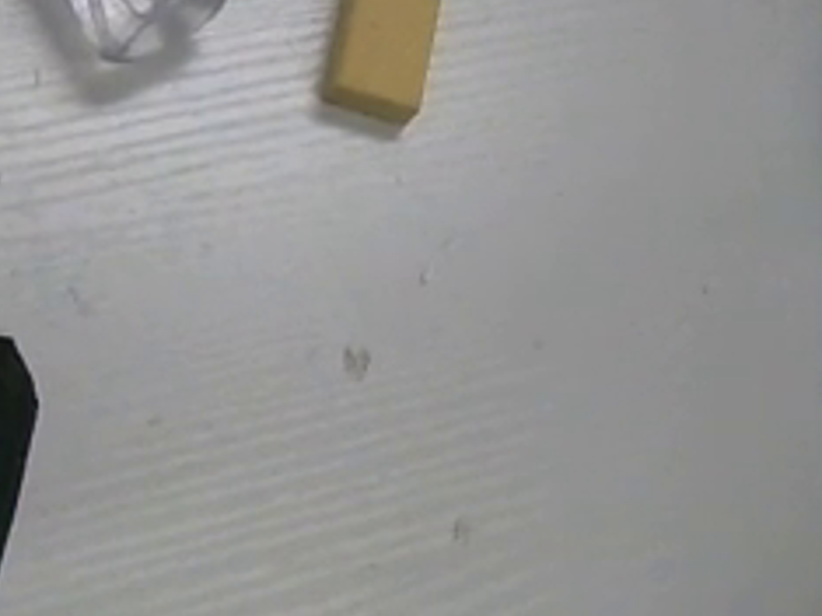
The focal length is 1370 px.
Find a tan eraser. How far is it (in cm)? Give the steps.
Position in the image: (383, 40)
Opposite edges: (332, 35), (428, 56)
Size in pixels = √((428 - 332)² + (56 - 35)²) = 98 px
Actual size ≈ 2.3 cm
Distance from the camera = focal length × actual size / size in pixels = 1370 × 2.3 / 98 = 32.2 cm
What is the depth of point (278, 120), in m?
0.324
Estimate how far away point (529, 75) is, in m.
0.356
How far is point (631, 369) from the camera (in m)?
0.345
